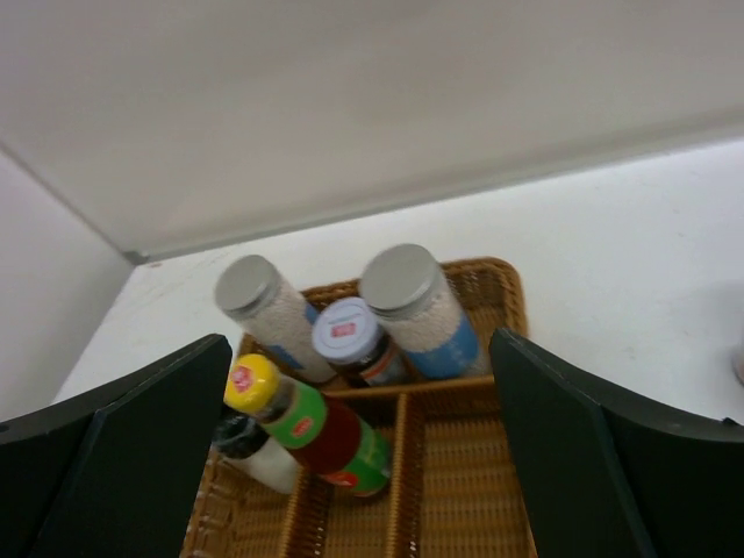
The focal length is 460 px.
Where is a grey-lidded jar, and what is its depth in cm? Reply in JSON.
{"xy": [403, 287], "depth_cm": 30.9}
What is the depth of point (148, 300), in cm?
73.8
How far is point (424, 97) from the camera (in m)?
0.522
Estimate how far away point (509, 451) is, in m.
0.361
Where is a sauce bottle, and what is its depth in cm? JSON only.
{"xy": [323, 435], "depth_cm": 29.6}
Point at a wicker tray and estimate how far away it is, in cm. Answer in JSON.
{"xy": [450, 502], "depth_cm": 35.5}
